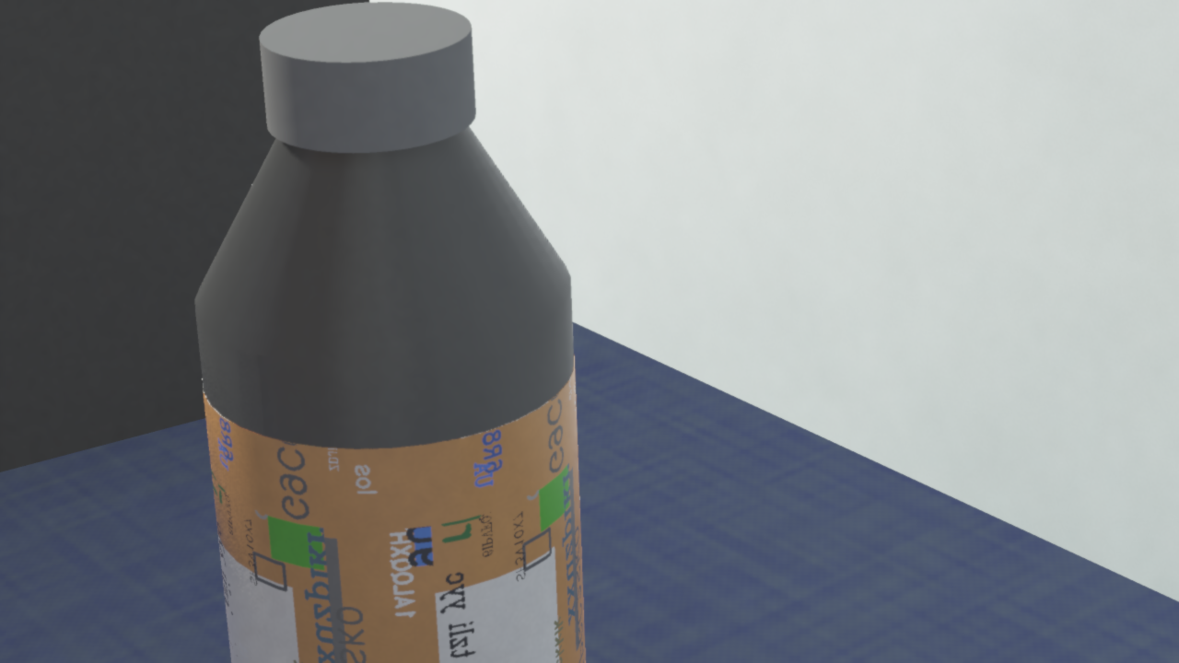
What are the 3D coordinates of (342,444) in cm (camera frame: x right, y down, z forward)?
(-3.5, 1.6, 33.4)

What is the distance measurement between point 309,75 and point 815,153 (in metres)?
0.475

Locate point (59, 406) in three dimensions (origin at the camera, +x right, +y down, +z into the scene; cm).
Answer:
(-11.2, 1.6, 50.6)

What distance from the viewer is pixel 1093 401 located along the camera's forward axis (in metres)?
0.721

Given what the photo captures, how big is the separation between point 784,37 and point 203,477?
1.131 feet

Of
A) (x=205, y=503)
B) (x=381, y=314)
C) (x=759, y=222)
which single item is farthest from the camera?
(x=759, y=222)

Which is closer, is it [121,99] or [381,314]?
[381,314]

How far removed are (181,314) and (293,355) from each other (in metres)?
0.188

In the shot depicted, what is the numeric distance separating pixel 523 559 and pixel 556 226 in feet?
1.871

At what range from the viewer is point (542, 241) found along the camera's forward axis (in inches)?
13.81

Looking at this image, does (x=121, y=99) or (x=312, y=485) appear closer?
(x=312, y=485)

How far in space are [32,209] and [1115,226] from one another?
337 millimetres

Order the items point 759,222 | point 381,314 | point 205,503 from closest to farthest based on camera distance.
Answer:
point 381,314
point 205,503
point 759,222

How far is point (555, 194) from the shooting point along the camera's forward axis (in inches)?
35.84

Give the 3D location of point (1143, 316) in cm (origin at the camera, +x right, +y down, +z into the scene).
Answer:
(16.1, -0.4, 69.6)

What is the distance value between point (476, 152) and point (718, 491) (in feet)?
0.524

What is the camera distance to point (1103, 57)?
0.681 meters

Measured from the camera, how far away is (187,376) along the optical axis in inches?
20.44

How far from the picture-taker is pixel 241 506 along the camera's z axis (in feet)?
1.143

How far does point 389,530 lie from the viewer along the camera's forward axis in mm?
339

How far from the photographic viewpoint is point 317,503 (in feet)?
1.112

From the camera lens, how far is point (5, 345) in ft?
1.623

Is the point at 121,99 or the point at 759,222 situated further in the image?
the point at 759,222
